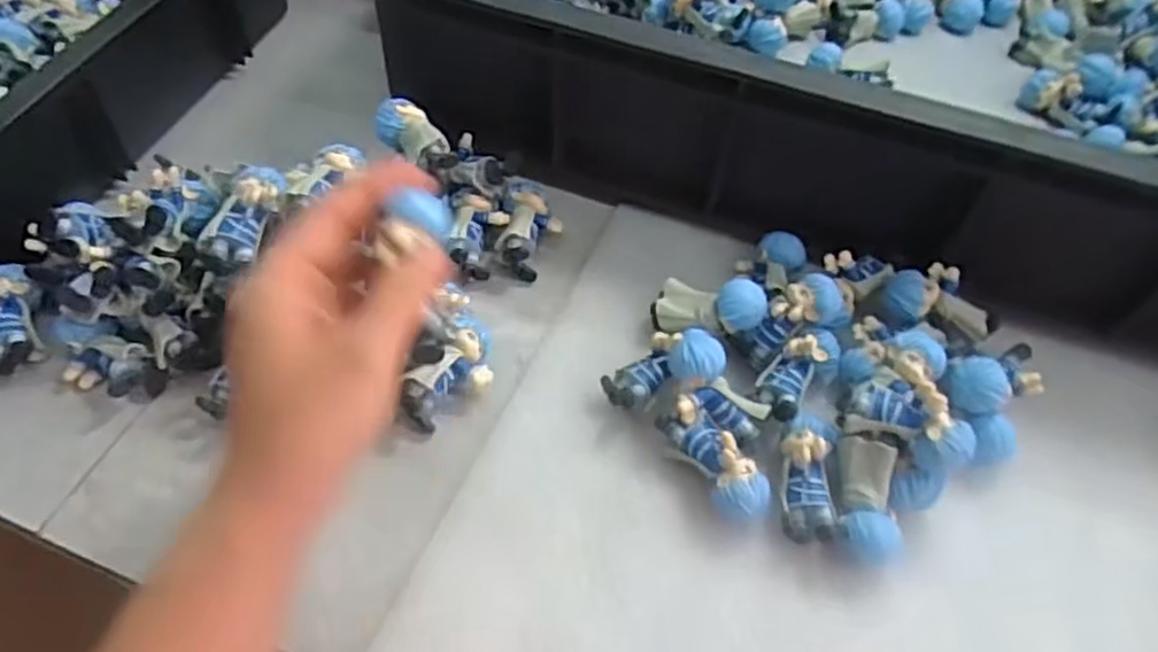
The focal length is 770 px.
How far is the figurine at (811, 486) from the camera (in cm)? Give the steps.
Edge pixels: (806, 413), (808, 542)
Physical size ≈ 6.1 cm
Size in pixels = sqrt((808 - 806)^2 + (542 - 413)^2) = 129 px
Distance = focal length * physical size / size in pixels = 770 * 6.1 / 129 = 36.4 cm
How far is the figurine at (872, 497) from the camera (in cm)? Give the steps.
Edge pixels: (866, 437), (871, 561)
Physical size ≈ 5.9 cm
Size in pixels = sqrt((871 - 866)^2 + (561 - 437)^2) = 124 px
Distance = focal length * physical size / size in pixels = 770 * 5.9 / 124 = 36.6 cm
